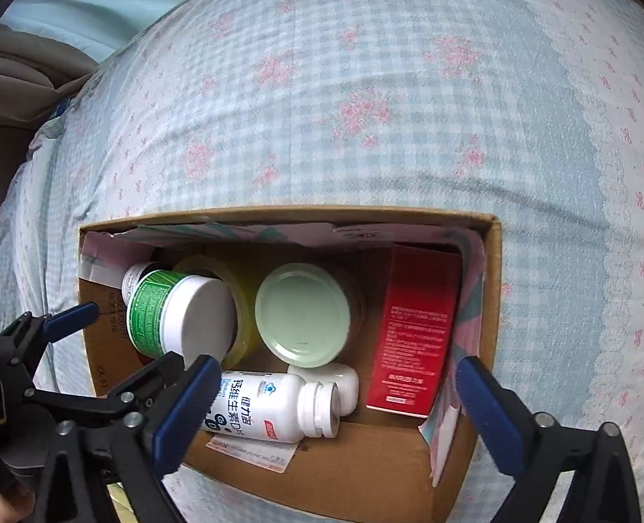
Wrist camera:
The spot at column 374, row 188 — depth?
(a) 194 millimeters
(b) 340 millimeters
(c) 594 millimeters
(a)
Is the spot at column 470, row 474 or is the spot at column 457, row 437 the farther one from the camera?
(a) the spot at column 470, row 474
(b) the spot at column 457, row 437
(a)
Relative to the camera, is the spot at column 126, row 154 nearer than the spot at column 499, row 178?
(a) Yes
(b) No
(b)
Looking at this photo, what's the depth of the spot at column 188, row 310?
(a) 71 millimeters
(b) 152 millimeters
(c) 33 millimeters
(b)
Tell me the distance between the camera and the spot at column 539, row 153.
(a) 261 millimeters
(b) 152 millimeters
(b)
